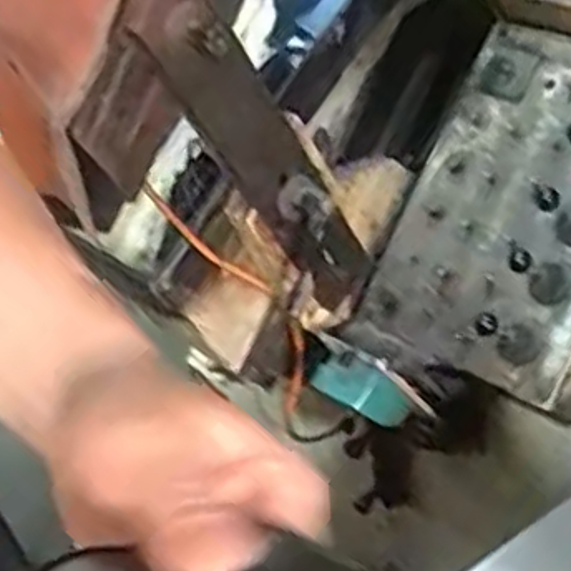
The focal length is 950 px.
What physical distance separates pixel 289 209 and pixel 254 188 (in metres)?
0.049

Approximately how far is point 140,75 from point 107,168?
72 mm

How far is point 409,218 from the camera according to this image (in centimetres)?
101.0

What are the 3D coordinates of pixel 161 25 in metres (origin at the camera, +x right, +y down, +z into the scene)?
(-0.083, -0.180, 0.720)

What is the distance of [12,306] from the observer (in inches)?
14.25

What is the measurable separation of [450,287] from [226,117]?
306 mm

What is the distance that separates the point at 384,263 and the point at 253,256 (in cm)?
16.4

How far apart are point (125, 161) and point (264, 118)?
0.120 m

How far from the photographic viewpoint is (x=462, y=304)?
3.085 ft

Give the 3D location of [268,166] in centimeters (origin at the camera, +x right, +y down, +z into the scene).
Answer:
(-1.2, -9.7, 82.7)

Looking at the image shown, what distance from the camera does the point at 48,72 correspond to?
29.33 inches

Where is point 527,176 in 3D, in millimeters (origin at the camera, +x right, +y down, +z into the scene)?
(244, -109, 956)

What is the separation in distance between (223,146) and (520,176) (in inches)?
13.30

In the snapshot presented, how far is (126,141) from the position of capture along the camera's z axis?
75.7 cm

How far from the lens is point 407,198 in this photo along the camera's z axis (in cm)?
100.9

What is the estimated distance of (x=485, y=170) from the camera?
0.965 m

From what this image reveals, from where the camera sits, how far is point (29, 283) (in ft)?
1.193

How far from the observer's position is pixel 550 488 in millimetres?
968
